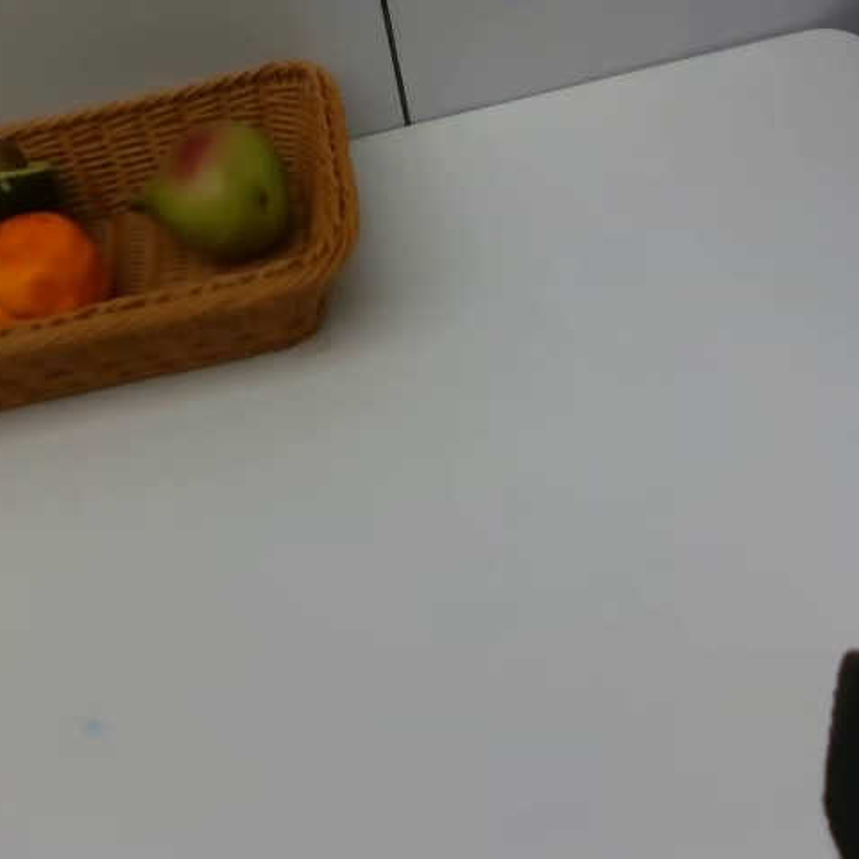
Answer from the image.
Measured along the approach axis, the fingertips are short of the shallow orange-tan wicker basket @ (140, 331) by 15.1 inches.
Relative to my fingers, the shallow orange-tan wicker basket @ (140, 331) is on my left.
